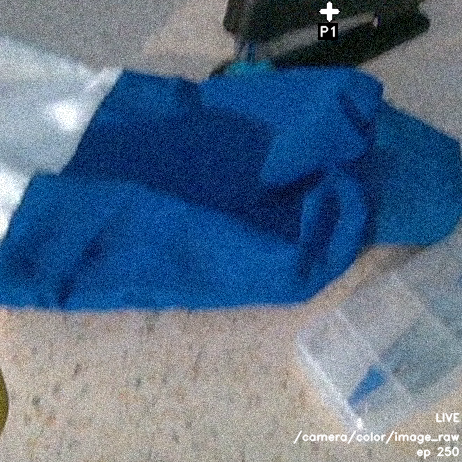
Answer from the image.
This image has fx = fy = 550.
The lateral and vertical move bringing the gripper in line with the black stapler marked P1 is 2.9 centimeters to the right and 2.5 centimeters up.
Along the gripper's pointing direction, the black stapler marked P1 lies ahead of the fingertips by 21.9 centimeters.
